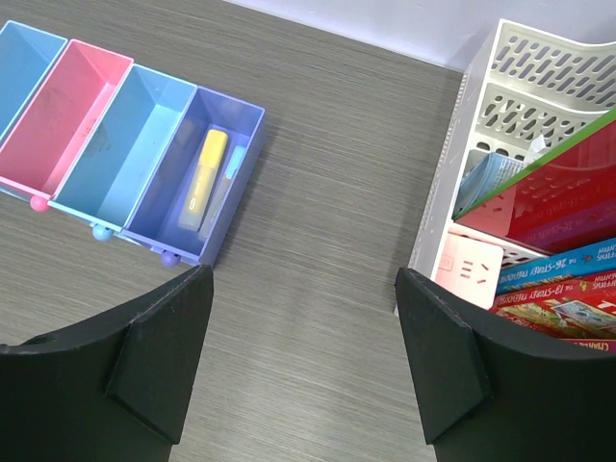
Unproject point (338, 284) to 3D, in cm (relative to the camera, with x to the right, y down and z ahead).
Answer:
(3.1, 5.8, 40.8)

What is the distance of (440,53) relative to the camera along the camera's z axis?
1.586ft

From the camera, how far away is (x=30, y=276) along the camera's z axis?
39.8 cm

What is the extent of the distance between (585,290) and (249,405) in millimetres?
307

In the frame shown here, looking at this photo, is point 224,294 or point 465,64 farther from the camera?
point 465,64

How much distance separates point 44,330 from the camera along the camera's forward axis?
0.384 meters

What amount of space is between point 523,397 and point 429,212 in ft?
1.192

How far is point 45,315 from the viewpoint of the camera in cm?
38.8

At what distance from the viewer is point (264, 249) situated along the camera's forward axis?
415 mm

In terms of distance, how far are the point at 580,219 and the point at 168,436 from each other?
0.934 ft

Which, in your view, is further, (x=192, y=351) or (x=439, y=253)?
(x=439, y=253)

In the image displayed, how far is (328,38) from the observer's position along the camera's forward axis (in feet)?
1.617

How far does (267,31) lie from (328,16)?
82mm

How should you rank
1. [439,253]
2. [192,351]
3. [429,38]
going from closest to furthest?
[192,351] → [439,253] → [429,38]

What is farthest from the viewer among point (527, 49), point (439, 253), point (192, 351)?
point (527, 49)

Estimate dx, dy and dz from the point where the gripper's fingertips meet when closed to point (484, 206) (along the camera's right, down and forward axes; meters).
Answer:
(0.137, -0.037, 0.139)

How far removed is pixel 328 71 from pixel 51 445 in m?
0.484

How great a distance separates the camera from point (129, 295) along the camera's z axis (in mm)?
396

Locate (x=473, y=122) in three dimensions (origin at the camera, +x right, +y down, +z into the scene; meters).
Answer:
(0.158, -0.104, 0.363)

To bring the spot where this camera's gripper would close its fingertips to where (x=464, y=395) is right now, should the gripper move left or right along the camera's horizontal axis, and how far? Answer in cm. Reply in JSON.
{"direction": "right", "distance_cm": 3.8}

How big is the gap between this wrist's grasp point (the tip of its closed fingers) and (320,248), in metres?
0.269

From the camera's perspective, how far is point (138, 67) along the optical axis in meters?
0.387

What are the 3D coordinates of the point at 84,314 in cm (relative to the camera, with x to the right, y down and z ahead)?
(-23.5, 8.7, 39.0)

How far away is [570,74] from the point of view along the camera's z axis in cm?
42.9

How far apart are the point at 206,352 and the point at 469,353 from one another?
1.141 ft

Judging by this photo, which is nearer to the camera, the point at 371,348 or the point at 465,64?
the point at 371,348

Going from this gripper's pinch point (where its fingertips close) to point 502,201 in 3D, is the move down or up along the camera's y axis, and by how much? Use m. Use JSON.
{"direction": "up", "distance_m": 0.039}
